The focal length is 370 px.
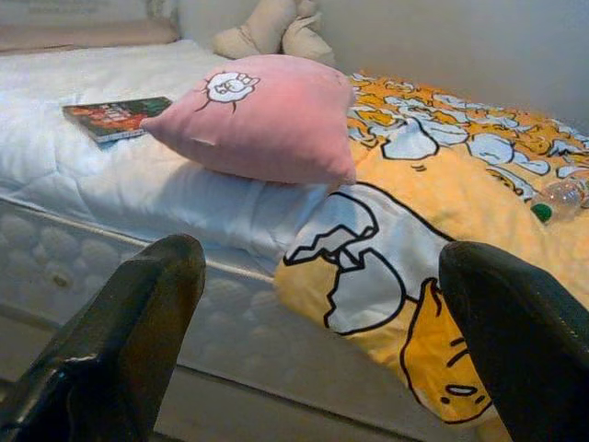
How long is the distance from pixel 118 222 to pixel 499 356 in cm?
53.4

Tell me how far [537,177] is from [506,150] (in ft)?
0.431

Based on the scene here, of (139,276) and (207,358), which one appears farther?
(207,358)

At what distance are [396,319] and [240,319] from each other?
220mm

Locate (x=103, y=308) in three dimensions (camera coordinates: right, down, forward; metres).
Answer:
(-0.033, 0.015, 0.063)

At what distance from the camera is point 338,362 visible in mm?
533

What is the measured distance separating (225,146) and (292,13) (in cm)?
112.3

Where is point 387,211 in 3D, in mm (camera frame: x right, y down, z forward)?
(118, -7, 469)

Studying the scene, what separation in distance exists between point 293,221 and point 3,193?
0.430m

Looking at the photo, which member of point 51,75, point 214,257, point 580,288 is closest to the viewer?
point 580,288

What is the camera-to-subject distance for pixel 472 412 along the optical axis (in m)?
0.401

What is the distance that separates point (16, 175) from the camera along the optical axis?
1.764 ft

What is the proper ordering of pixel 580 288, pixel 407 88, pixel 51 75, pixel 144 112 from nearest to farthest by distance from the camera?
pixel 580 288, pixel 144 112, pixel 51 75, pixel 407 88

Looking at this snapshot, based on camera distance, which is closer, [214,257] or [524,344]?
[524,344]

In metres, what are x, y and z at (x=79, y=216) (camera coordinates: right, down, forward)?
(-0.309, -0.001, 0.532)

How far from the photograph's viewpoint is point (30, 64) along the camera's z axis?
2.838ft

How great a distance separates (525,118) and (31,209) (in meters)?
1.373

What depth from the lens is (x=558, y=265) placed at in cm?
41.7

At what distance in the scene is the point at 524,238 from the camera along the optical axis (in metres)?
0.433

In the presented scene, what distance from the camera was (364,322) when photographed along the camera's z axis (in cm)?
45.8

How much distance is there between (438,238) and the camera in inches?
17.43

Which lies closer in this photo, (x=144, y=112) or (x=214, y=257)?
(x=214, y=257)

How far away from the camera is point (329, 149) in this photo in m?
0.438
